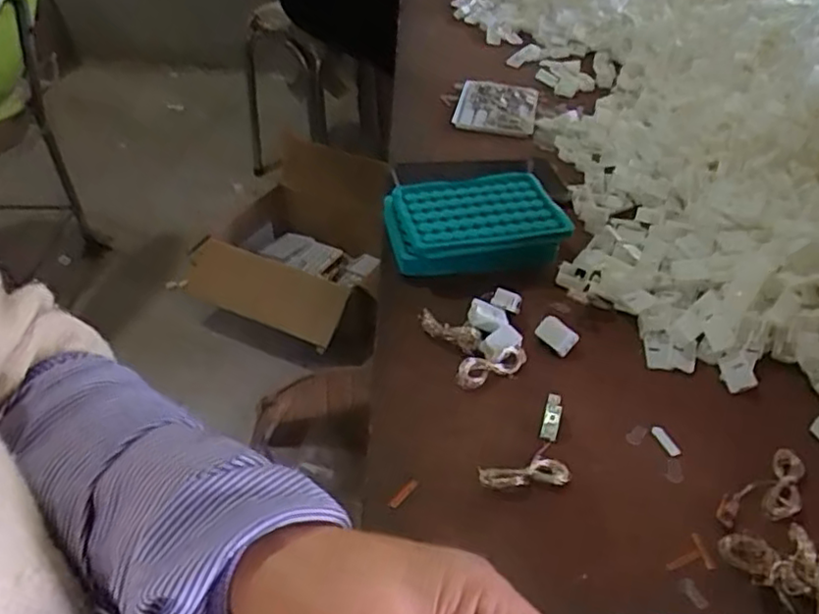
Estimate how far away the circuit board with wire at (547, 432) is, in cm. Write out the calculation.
Edges: (552, 393), (552, 486)
Actual size ≈ 5.7 cm
Size in pixels = 486 - 393 = 93 px
Focal length ≈ 660 px
Distance = focal length × actual size / size in pixels = 660 × 5.7 / 93 = 40.5 cm
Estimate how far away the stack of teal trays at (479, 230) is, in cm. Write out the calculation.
Edges: (387, 237), (569, 216)
Actual size ≈ 15.7 cm
Size in pixels = √((569 - 387)² + (237 - 216)²) = 183 px
Distance = focal length × actual size / size in pixels = 660 × 15.7 / 183 = 56.6 cm
